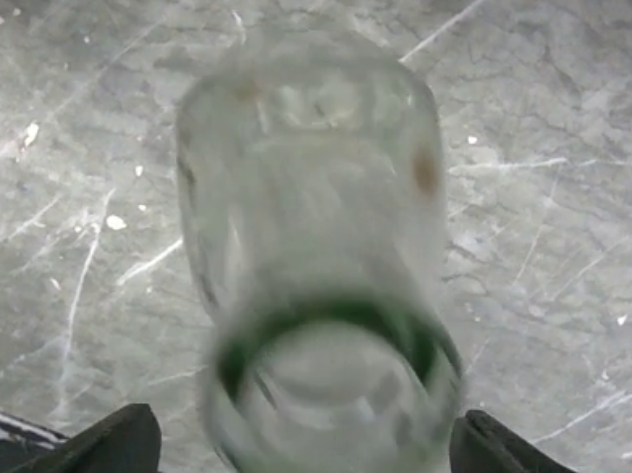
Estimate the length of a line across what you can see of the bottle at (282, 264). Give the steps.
True size: about 12.4 cm
Edge pixels: (193, 272), (443, 250)
Size in the image = sqrt((443 - 193)^2 + (272 - 250)^2) = 251 px
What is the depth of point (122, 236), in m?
0.34
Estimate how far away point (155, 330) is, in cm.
36.3
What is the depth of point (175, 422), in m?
0.39
